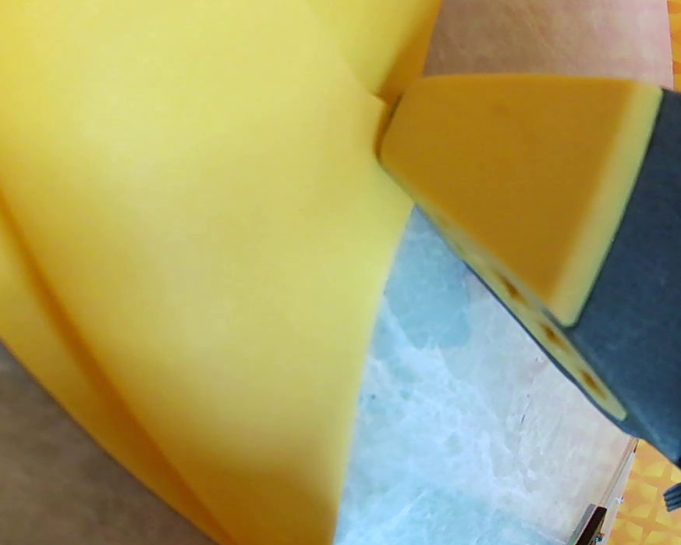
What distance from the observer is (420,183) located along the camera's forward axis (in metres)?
0.07

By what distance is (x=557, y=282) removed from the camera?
0.196ft

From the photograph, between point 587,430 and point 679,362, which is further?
point 587,430

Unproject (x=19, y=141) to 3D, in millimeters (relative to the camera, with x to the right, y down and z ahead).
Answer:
(-32, -13, 43)

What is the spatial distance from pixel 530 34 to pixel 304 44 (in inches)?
3.54

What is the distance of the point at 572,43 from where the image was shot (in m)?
0.16

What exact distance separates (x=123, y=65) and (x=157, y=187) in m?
0.01

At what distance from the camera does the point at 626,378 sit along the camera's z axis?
61mm

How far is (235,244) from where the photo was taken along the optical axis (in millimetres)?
66

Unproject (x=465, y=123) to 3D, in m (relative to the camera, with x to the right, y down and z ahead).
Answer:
(0.018, -0.021, 0.072)

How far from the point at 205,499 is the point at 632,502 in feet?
2.40

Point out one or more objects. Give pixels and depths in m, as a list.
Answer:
- sheet [161, 155]: 0.056 m

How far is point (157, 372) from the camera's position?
0.197 ft

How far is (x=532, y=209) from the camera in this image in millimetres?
63

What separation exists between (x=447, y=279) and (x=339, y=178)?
0.04 meters

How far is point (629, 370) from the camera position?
0.198 feet

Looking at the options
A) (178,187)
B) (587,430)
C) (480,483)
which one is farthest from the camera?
(587,430)

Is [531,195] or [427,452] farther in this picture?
[427,452]
